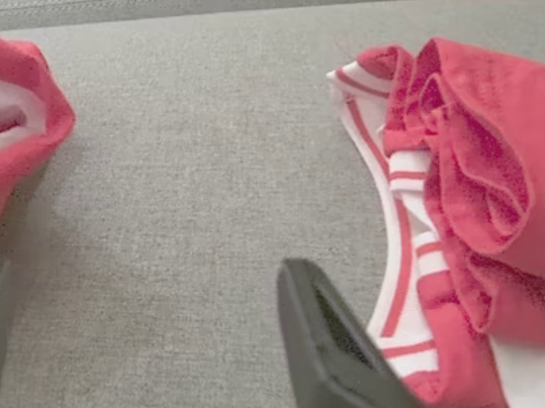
estimated depth of point (514,354) ... 19.2 cm
point (405,57) camera range ... 25.9 cm
point (302,285) vs point (56,103) farther ... Point (56,103)
3D dist point (514,354) to point (405,57) ... 11.6 cm
point (534,161) distance from lens ... 20.8 cm
